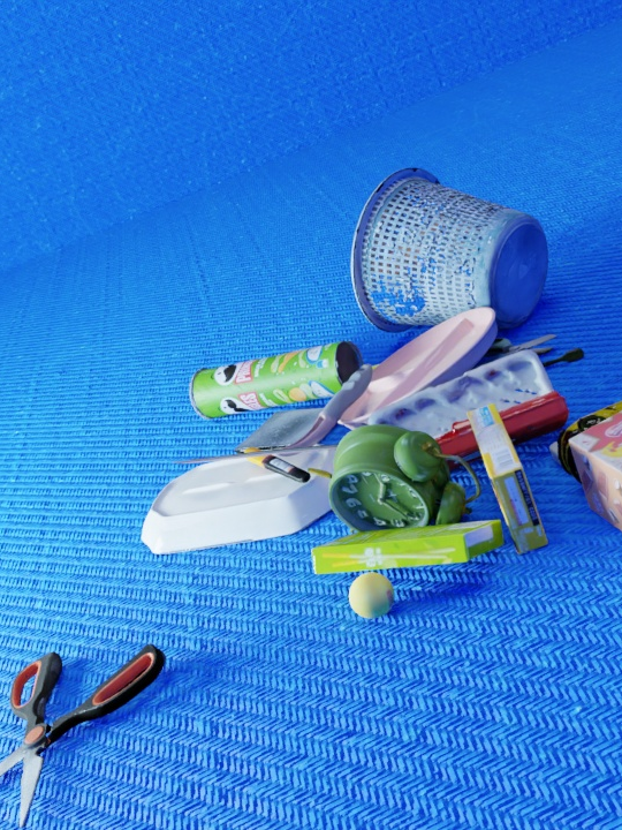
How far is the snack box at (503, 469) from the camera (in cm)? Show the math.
Opposite edges: (482, 406), (534, 549)
Real size across the line of sight: about 14.1 cm
Size in pixels = sqrt((534 - 482)^2 + (549 - 406)^2) = 152 px
Focal length: about 1060 px
Depth = focal length * real size / size in pixels = 1060 * 14.1 / 152 = 98.3 cm
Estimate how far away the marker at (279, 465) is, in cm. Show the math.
Opposite edges: (253, 451), (307, 481)
Real size across the line of sight: about 6.9 cm
Size in pixels = sqrt((307 - 253)^2 + (481 - 451)^2) = 62 px
Depth = focal length * real size / size in pixels = 1060 * 6.9 / 62 = 118.0 cm
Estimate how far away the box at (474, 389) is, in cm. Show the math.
Opposite edges: (369, 422), (542, 363)
Real size across the line of sight: about 19.1 cm
Size in pixels = sqrt((542 - 369)^2 + (422 - 363)^2) = 183 px
Depth = focal length * real size / size in pixels = 1060 * 19.1 / 183 = 110.6 cm
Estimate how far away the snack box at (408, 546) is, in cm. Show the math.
Opposite edges: (311, 556), (503, 539)
Real size across the line of sight: about 17.5 cm
Size in pixels = sqrt((503 - 311)^2 + (556 - 539)^2) = 193 px
Depth = focal length * real size / size in pixels = 1060 * 17.5 / 193 = 96.1 cm
